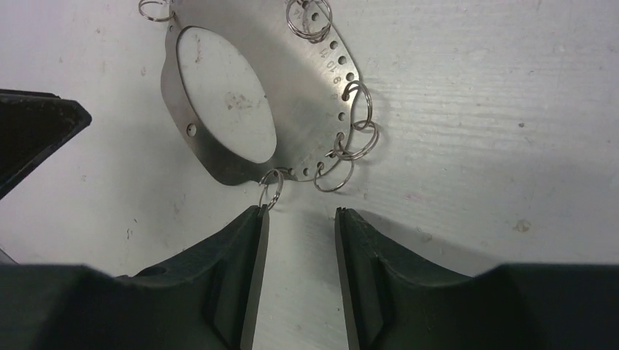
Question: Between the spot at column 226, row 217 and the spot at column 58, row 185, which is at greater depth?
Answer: The spot at column 58, row 185

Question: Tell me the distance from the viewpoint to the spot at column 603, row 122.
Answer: 109 millimeters

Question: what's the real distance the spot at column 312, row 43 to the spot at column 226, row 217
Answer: 115 millimeters

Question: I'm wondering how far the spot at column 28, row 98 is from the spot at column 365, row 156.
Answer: 153 millimeters

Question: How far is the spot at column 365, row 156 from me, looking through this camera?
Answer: 153 millimeters

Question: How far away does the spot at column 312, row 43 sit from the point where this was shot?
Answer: 166 millimeters

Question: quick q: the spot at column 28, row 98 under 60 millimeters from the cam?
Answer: Nope

